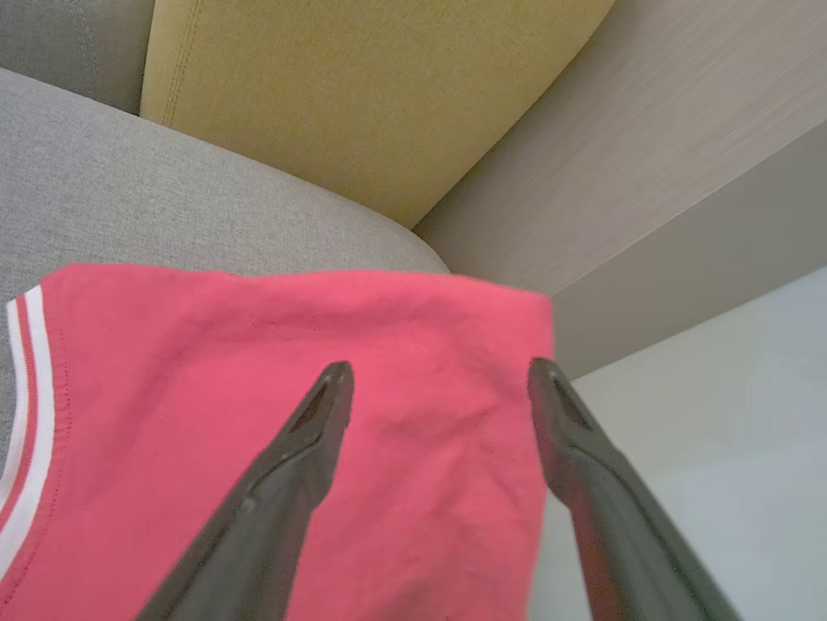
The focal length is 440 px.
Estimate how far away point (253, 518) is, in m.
0.068
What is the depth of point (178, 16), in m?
0.318
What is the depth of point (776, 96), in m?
0.264
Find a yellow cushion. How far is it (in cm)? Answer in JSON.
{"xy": [359, 83], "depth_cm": 35.0}
